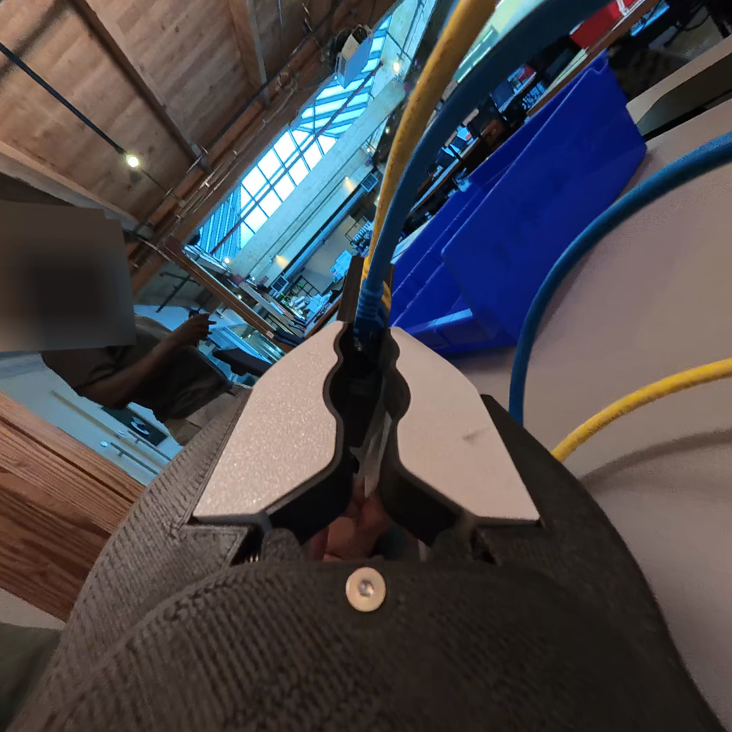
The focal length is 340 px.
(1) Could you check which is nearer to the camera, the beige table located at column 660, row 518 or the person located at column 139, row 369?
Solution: The beige table
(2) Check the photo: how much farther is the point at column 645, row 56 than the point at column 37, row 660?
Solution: 152.2 cm
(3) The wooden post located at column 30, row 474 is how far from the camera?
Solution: 59.9 cm
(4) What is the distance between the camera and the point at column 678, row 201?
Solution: 24.2 cm
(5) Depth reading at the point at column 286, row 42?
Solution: 437.0 cm
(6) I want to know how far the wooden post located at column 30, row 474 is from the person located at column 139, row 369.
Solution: 50.2 cm
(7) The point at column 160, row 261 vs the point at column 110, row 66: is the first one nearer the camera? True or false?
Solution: False
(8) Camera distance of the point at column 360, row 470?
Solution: 21.4 cm
